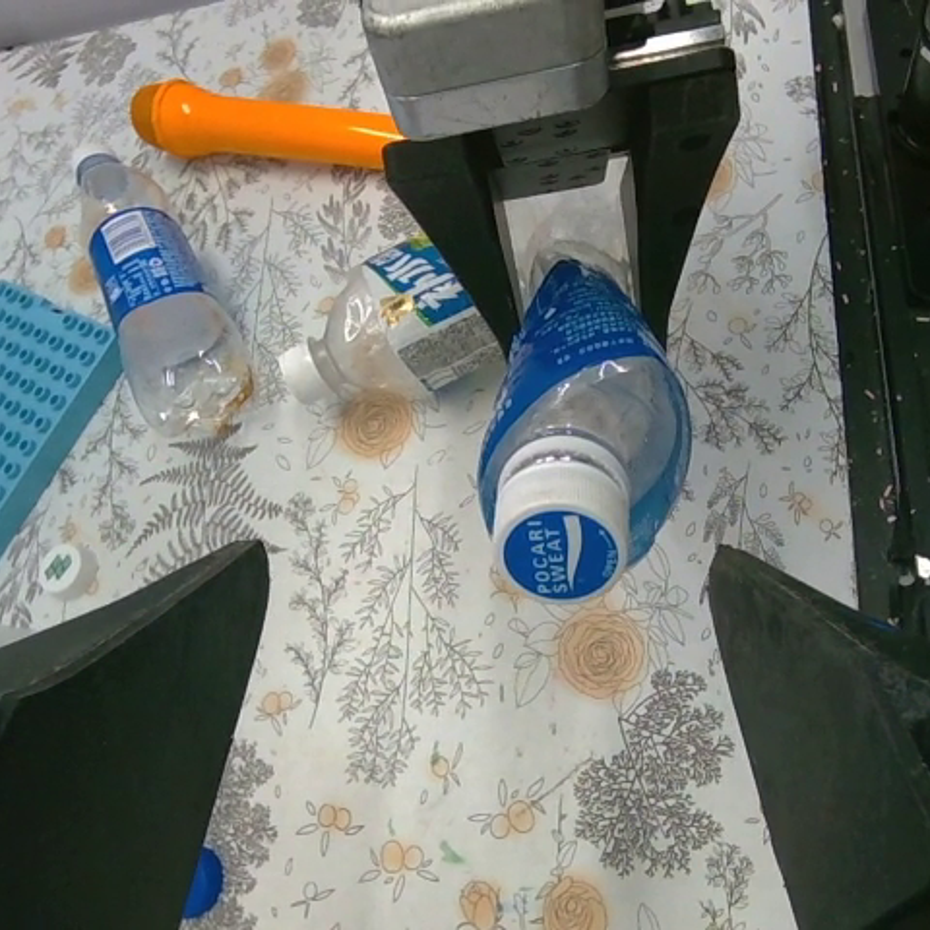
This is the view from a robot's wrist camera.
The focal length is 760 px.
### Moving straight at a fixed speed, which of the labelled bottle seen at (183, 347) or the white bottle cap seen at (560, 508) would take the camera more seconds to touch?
the labelled bottle

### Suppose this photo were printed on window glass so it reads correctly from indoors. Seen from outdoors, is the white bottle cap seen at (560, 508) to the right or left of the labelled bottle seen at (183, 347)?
left

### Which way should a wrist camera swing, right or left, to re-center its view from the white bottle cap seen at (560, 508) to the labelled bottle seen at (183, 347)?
left

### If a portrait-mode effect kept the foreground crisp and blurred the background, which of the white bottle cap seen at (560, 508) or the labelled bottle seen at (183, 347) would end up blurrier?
the labelled bottle

